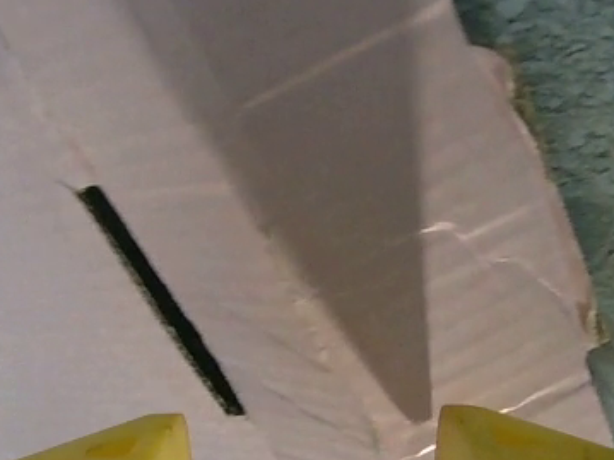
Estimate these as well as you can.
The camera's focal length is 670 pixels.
Q: What's the camera depth reading for point (x=197, y=57)? Answer in centimetres.
A: 7.6
Q: Need the farther of point (x=230, y=378) and point (x=342, y=306) from the camera.
A: point (x=230, y=378)
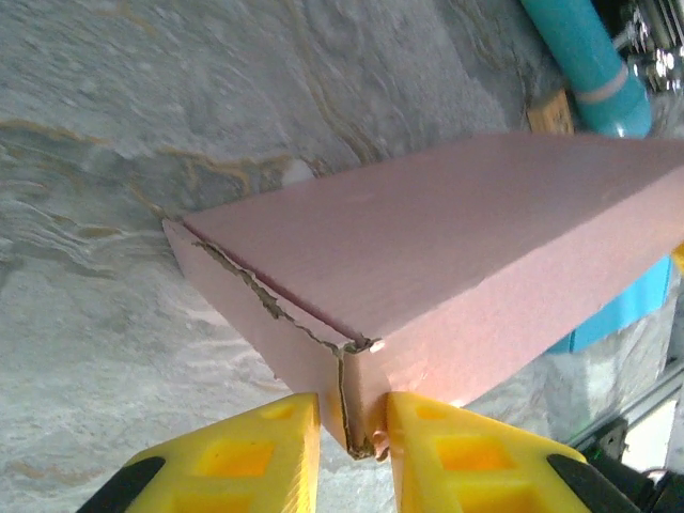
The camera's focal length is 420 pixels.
Q: What's the camera depth reading for point (x=79, y=191)? Answer in centimetres.
A: 16.2
Q: Need the farther of point (x=306, y=205) and point (x=358, y=333) from the camera.
A: point (x=306, y=205)
